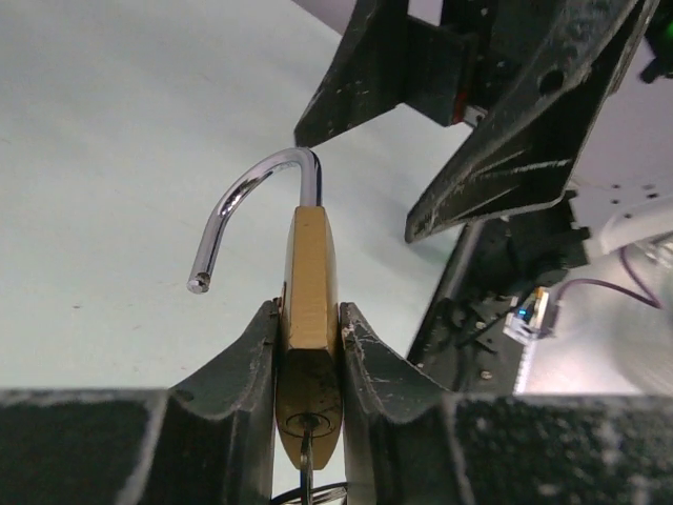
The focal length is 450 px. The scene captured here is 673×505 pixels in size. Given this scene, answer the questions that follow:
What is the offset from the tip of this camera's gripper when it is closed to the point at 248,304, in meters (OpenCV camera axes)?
(-0.082, 0.033, 0.306)

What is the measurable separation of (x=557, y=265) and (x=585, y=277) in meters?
0.243

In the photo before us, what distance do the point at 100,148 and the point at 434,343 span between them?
0.422 m

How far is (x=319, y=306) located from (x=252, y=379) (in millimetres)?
29

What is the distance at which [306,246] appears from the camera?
12.0 centimetres

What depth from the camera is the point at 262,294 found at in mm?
466

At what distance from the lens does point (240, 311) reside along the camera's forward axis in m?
0.448

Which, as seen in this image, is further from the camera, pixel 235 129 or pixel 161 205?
pixel 235 129

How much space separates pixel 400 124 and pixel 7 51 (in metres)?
0.496

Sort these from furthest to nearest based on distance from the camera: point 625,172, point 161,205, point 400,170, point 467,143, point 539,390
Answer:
1. point 625,172
2. point 400,170
3. point 539,390
4. point 161,205
5. point 467,143

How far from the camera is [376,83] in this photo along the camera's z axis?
253 mm

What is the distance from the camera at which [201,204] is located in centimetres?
48.5

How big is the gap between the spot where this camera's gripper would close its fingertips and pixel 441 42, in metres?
0.164

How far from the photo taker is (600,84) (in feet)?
0.563

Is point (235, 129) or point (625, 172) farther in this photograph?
point (625, 172)

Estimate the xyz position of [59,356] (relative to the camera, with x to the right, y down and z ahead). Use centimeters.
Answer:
(-23.3, 8.7, 36.9)

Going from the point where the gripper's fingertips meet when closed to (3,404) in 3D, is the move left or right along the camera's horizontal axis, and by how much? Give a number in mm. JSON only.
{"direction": "left", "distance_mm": 18}

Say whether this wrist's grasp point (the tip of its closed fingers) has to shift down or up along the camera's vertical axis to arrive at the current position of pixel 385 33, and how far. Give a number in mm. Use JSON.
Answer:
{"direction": "up", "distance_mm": 134}

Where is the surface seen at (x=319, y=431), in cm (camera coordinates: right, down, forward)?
(-0.4, 4.4, 11.2)

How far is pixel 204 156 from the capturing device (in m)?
0.516

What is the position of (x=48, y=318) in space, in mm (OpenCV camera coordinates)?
(-249, 57, 379)

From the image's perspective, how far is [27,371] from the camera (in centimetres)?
35.5

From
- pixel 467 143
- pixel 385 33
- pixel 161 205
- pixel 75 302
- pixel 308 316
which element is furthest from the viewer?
pixel 161 205

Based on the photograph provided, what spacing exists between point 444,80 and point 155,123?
15.04 inches

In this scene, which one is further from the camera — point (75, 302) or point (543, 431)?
point (75, 302)

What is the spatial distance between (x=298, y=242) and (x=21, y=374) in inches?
13.85

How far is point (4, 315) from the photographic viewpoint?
1.204 feet
